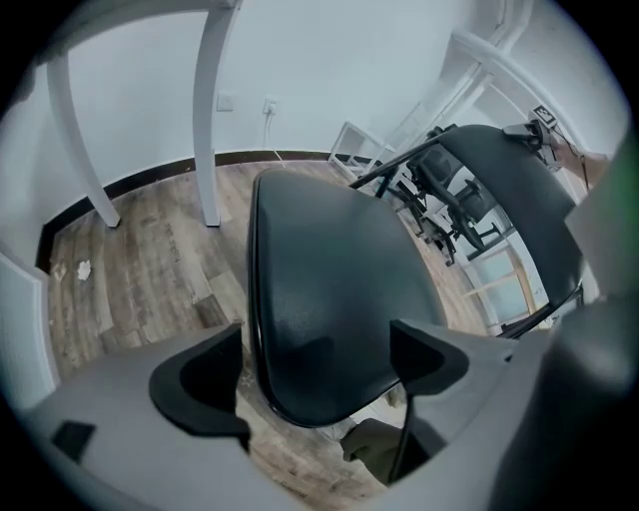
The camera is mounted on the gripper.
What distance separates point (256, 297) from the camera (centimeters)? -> roughly 13.0 cm
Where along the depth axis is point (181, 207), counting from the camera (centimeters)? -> roughly 53.0 cm
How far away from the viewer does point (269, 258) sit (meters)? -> roughly 0.153 m
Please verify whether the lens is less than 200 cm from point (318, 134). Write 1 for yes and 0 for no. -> 1
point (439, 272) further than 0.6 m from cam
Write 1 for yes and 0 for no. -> 1
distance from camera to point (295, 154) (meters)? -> roughly 1.036 m
